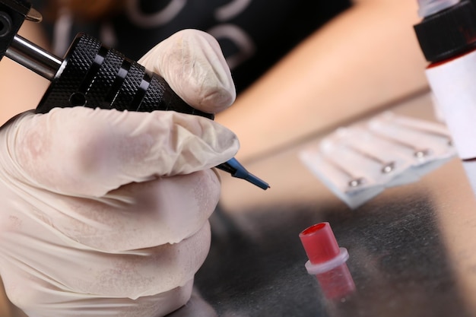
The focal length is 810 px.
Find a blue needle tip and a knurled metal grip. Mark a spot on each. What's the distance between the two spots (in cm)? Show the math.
Blue needle tip: pixel (242, 172), depth ≈ 26.7 cm
Knurled metal grip: pixel (109, 82), depth ≈ 23.4 cm
Gap in the image plane ≈ 4.7 cm
Depth gap = 26.7 - 23.4 = 3.3 cm
Total distance = √(gap in the image plane² + depth gap²) = √(4.7² + 3.3²) = 5.7 cm
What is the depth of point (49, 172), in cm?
22.6
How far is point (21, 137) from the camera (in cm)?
23.5
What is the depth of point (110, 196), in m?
0.232
